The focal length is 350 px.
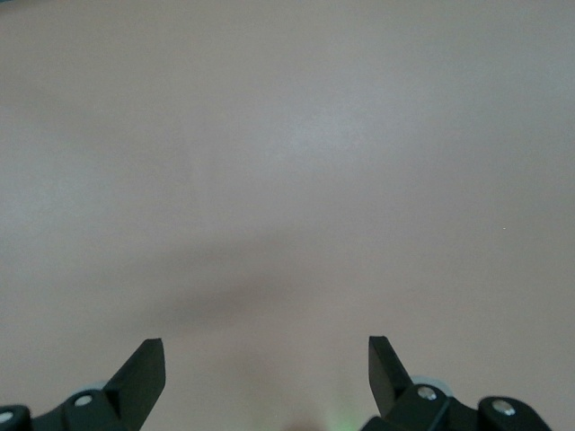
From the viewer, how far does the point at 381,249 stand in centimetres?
67.7

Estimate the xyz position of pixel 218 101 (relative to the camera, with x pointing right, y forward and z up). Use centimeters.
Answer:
(-13.1, 64.3, 21.3)

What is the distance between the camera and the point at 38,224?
0.664 metres

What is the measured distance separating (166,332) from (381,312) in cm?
43.0

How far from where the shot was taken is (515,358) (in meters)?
0.704

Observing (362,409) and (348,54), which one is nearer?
(348,54)

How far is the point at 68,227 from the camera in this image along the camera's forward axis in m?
0.665

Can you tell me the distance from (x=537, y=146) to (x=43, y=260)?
0.978 meters

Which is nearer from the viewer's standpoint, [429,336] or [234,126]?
[234,126]

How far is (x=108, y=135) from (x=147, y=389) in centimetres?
62.7

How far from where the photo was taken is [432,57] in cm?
63.6

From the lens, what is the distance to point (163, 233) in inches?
26.33

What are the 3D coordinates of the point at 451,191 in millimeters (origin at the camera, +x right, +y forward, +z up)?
(310, 665, 48)

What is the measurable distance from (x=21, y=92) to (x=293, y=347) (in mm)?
707

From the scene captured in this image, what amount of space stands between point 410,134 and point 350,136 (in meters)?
0.112

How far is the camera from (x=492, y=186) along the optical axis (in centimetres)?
66.4

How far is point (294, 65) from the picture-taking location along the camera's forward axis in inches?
25.06

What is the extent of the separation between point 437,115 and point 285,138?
29.0 cm

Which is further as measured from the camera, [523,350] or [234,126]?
[523,350]

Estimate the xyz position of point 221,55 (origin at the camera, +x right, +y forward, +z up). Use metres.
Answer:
(-0.125, 0.633, 0.296)

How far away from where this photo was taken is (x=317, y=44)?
632mm
